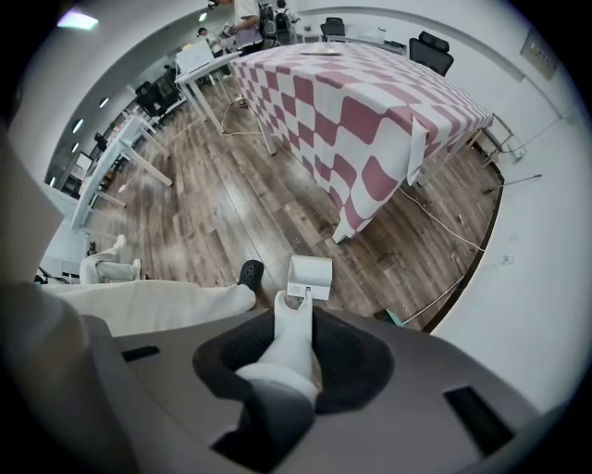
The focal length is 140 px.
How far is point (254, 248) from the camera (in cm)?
87.8
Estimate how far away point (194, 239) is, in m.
0.953
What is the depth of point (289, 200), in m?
0.934
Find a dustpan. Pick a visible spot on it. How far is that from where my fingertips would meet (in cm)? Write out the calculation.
Where the fingertips would meet: at (286, 306), depth ≈ 10.7 cm
Dustpan: at (310, 277), depth ≈ 76.8 cm
Forward = object depth − fingertip depth = 76.8 − 10.7 = 66.1 cm
Right of the fingertips ≈ 9.2 cm
Down from the fingertips ≈ 15.3 cm
Distance = √(forward² + right² + down²) = √(66.1² + 9.2² + 15.3²) = 68.5 cm
